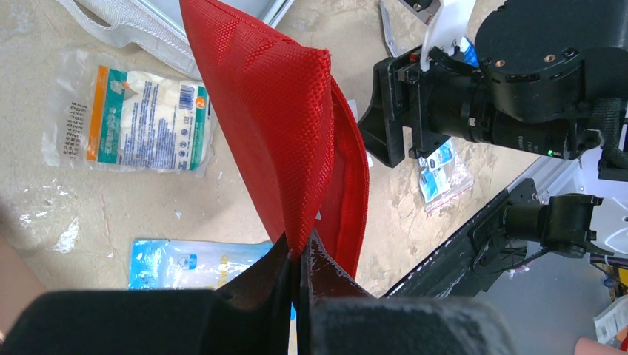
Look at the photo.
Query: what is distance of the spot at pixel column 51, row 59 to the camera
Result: about 25.2 centimeters
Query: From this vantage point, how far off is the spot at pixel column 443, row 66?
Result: about 26.2 centimeters
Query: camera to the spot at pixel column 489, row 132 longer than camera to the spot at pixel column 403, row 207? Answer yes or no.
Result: no
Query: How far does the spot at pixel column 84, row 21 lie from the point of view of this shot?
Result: about 23.4 centimeters
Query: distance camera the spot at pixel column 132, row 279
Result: about 28.0 centimeters
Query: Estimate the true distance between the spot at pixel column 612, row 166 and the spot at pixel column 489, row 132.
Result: about 7.6 centimeters
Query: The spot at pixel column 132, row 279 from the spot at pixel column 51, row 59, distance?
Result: about 19.3 centimeters
